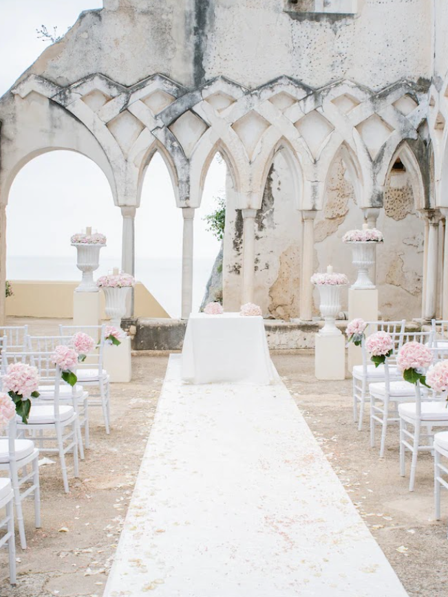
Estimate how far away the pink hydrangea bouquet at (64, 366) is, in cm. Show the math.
Endpoints: (56, 347), (76, 383)
True span ≈ 28.1 cm
Span in the image = √((76 − 56)² + (383 − 347)²) = 41 px
Focal length ≈ 900 px
Distance = focal length × true span ÷ span in the image = 900 × 28.1 ÷ 41 = 616.8 cm
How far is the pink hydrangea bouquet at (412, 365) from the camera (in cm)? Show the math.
Endpoints: (414, 341), (414, 384)
True span ≈ 27.2 cm
Span in the image = 384 − 341 = 43 px
Distance = focal length × true span ÷ span in the image = 900 × 27.2 ÷ 43 = 569.3 cm
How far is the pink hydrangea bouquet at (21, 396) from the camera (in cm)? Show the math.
Endpoints: (19, 362), (23, 423)
True span ≈ 33.1 cm
Span in the image = √((23 − 19)² + (423 − 362)²) = 61 px
Distance = focal length × true span ÷ span in the image = 900 × 33.1 ÷ 61 = 488.4 cm
